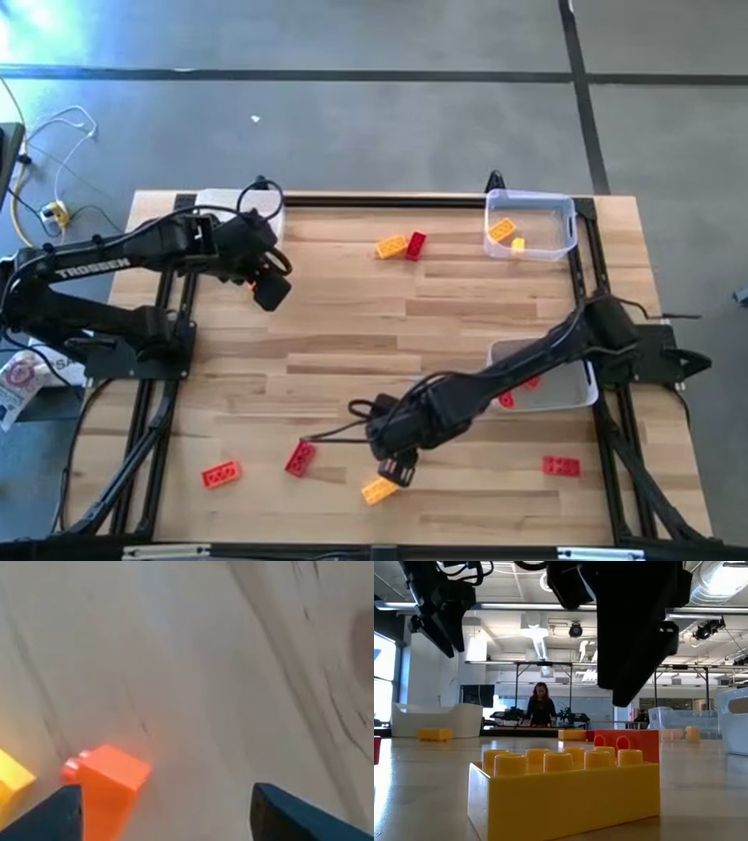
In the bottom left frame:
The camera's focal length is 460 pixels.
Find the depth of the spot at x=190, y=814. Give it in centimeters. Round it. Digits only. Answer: 17
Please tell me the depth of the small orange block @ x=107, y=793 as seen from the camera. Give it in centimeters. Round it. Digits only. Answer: 14
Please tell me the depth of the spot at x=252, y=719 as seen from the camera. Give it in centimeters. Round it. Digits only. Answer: 16
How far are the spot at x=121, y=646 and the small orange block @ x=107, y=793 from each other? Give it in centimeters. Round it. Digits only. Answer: 5
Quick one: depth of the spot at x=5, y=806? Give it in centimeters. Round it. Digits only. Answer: 15
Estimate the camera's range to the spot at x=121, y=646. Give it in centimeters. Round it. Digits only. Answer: 16
